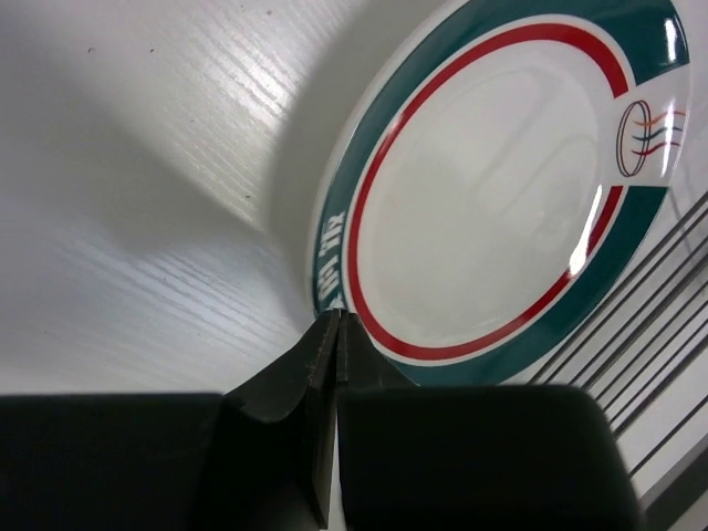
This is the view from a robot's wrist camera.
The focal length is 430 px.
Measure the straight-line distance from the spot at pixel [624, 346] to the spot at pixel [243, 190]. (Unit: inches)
12.9 inches
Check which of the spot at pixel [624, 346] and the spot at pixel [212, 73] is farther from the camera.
the spot at pixel [624, 346]
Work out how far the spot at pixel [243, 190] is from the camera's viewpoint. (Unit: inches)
5.7 inches
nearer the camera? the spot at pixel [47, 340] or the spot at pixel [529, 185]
the spot at pixel [47, 340]
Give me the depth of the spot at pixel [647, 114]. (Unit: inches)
8.1 inches
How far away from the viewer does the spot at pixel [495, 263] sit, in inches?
8.5 inches
